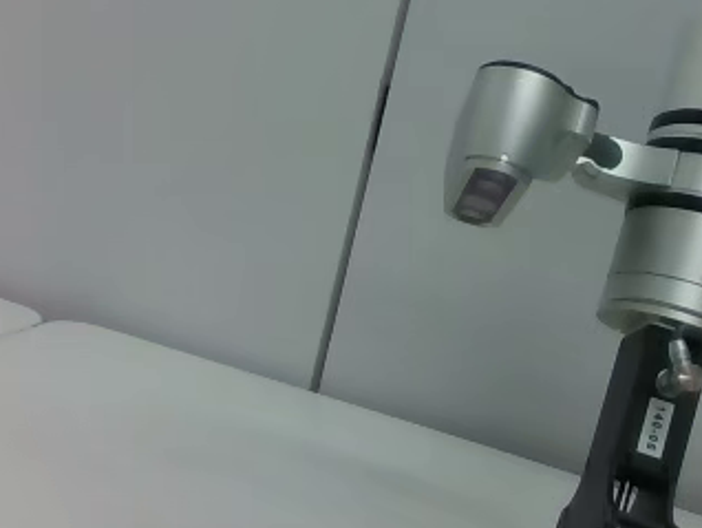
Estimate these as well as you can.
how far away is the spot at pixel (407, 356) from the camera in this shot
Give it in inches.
32.9 inches.
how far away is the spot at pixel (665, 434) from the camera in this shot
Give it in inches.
18.9 inches.
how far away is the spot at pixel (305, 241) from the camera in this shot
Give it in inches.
33.2 inches.
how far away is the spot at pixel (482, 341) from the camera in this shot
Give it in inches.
32.4 inches.
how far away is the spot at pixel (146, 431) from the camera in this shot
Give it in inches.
28.2 inches.
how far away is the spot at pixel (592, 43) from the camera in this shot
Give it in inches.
30.6 inches.
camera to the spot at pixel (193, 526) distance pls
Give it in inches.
Maybe 24.2 inches.
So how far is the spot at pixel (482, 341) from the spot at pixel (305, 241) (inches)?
It's about 5.0 inches.
